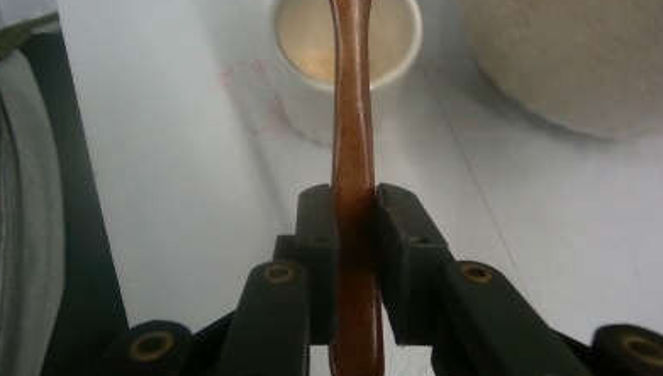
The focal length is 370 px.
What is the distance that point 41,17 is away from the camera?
1086 millimetres

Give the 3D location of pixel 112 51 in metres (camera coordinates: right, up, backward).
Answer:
(-0.132, 0.082, -0.218)

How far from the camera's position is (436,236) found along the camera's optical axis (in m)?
0.076

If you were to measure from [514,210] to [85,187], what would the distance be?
0.300 meters

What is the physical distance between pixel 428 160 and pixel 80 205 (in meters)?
0.257

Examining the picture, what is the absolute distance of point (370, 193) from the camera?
9.7cm

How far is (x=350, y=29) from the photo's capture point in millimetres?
98

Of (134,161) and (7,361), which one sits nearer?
(134,161)

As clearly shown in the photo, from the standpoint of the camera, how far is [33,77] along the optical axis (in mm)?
312

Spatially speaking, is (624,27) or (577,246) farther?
(577,246)

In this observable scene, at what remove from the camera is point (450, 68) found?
0.225 metres

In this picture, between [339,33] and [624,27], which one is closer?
[339,33]

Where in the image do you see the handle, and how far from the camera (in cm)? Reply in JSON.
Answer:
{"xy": [353, 246], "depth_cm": 9.4}

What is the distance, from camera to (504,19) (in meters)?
0.169

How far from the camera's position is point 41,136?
292 millimetres

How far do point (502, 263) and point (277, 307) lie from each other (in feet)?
0.566

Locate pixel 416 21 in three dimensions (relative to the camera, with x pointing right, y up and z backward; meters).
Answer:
(0.034, 0.068, -0.152)

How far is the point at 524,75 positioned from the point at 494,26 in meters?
0.028
